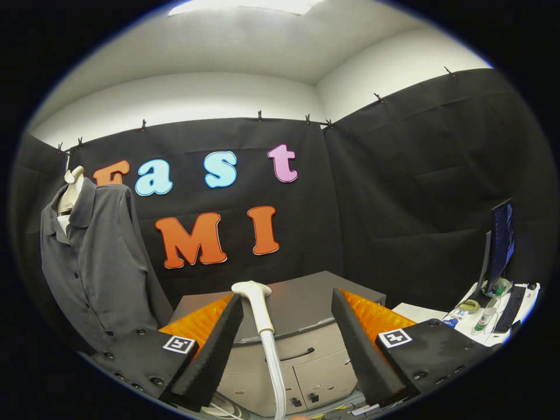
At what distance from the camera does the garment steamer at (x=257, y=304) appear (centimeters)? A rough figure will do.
Around 40 centimeters.
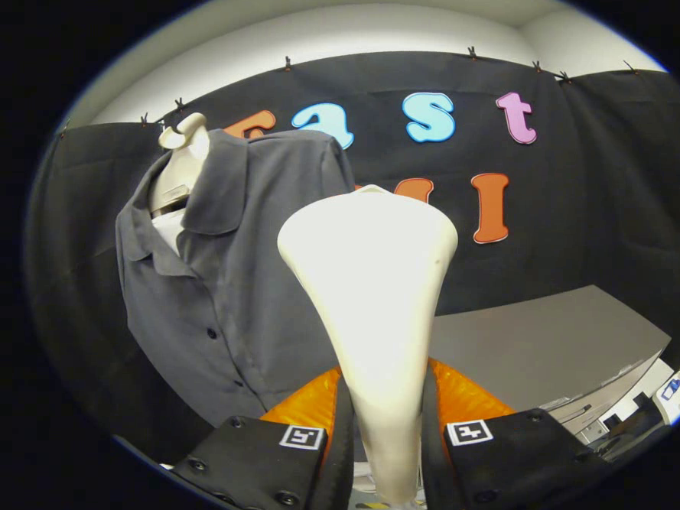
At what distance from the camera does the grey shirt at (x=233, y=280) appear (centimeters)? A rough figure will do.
Around 27 centimeters.
